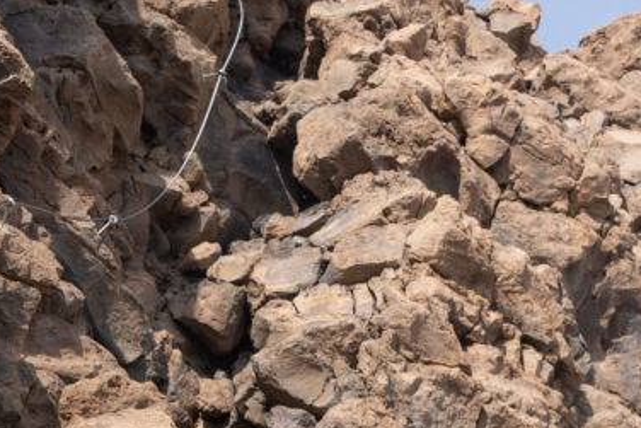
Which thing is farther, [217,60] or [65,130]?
[217,60]

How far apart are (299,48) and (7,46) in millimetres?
8766

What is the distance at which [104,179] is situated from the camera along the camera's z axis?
48.4ft

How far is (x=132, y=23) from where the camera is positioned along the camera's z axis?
53.0 ft

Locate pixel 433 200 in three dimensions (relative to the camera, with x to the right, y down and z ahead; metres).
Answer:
(1.33, -0.16, 15.93)

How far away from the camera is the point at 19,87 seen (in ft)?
41.4

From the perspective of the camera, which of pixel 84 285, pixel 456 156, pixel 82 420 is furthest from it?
pixel 456 156

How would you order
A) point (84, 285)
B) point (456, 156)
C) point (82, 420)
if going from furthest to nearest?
point (456, 156), point (84, 285), point (82, 420)

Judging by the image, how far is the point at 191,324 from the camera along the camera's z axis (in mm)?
14372

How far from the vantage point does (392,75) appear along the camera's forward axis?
1745cm

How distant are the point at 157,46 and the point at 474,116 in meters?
4.39

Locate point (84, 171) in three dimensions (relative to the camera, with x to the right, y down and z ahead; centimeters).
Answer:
(-256, -47, 1418)

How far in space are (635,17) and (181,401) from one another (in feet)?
60.1

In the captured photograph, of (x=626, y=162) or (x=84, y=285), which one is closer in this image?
(x=84, y=285)

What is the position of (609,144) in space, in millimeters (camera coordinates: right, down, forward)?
(4926, -1188, 23343)

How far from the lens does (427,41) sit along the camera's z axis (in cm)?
2070

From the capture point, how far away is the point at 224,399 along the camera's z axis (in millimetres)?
13741

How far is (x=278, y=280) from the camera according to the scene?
1496cm

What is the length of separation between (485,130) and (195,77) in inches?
158

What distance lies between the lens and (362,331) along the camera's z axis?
13664 mm

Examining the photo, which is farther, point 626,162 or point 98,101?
point 626,162

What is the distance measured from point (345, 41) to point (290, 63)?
1990 mm

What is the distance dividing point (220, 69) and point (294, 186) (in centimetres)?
202
